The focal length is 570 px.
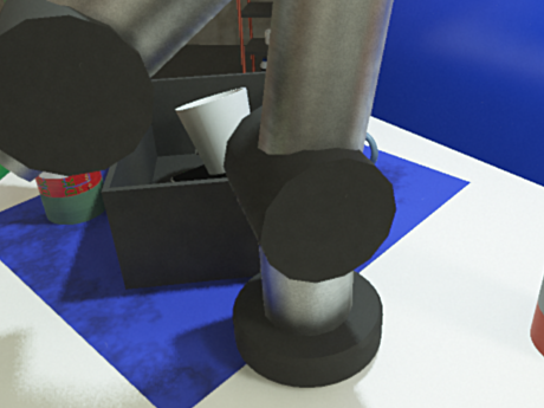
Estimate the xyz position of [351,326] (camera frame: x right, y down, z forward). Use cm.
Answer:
(6.9, 10.6, 48.9)

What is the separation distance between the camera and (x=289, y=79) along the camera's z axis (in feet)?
1.230

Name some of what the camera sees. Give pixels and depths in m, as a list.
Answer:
- cup (214, 124): 0.652 m

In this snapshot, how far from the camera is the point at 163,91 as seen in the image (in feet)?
2.611

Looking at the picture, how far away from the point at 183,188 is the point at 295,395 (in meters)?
0.214

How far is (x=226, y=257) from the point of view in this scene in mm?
591

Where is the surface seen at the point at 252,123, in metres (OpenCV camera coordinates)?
(-0.015, -0.064, 0.452)

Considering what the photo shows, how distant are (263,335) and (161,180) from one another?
0.364m

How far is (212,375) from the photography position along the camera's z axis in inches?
19.66

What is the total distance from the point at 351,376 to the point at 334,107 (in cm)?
23.8

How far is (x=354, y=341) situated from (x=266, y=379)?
84mm

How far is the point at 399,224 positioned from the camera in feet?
2.209

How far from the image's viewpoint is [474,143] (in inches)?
41.05

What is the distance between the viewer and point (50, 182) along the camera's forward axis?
0.681 m

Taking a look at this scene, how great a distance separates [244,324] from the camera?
0.500 meters
